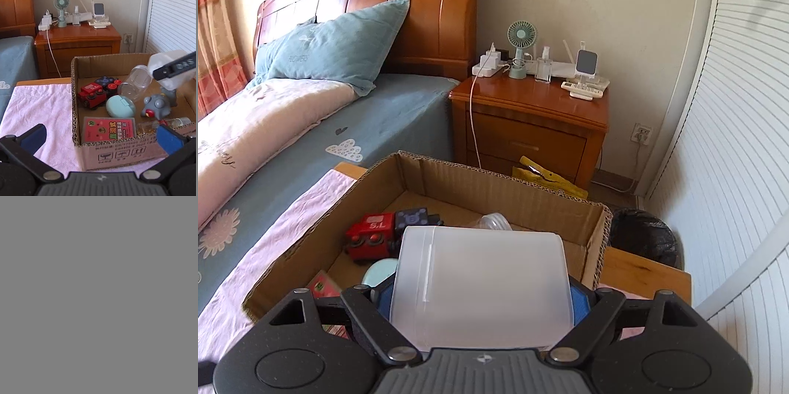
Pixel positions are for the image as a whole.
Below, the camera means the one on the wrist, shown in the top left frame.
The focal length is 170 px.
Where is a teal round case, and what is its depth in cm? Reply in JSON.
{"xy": [120, 106], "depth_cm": 30.5}
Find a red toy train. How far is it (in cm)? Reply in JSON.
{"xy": [92, 93], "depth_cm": 32.2}
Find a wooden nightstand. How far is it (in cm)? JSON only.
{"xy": [78, 49], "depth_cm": 89.8}
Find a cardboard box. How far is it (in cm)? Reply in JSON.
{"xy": [151, 152], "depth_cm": 23.7}
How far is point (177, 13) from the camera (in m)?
0.86
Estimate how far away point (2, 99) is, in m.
0.49
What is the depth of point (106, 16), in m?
1.12
